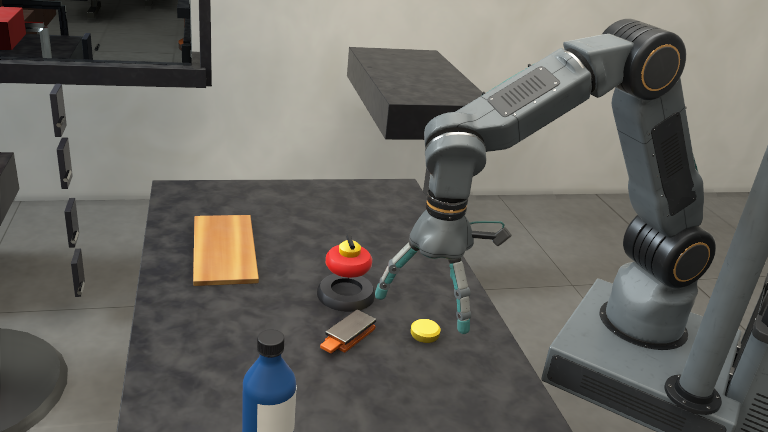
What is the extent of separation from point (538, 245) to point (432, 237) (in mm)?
2465

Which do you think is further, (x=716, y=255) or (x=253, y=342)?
(x=716, y=255)

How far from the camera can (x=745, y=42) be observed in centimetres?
373.7

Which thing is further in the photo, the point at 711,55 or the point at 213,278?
the point at 711,55

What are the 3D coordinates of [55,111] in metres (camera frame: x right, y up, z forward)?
(-1.005, 0.320, 2.131)

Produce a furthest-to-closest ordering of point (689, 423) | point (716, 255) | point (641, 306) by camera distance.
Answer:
1. point (716, 255)
2. point (641, 306)
3. point (689, 423)

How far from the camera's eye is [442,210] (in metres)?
0.99

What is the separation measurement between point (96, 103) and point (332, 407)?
99.58 inches

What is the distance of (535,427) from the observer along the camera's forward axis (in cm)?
105.6

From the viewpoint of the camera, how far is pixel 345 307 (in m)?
1.27

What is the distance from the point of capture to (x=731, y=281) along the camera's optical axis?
3.411ft

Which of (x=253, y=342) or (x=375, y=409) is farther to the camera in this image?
(x=253, y=342)

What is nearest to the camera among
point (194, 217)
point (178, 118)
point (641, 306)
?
point (641, 306)

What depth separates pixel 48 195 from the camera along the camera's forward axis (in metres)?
3.27

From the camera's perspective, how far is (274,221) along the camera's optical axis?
5.088 ft

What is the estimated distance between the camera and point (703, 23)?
3.63 m

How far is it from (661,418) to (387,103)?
1.48 meters

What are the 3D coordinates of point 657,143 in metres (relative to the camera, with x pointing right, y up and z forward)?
(0.423, 0.112, 1.078)

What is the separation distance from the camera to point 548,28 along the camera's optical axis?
3445 mm

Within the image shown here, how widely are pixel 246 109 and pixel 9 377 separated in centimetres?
159.8

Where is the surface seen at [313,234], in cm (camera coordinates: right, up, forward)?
(-15.3, -4.0, 151.6)

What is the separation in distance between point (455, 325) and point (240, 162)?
2.34 metres

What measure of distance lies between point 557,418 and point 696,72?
10.561 feet
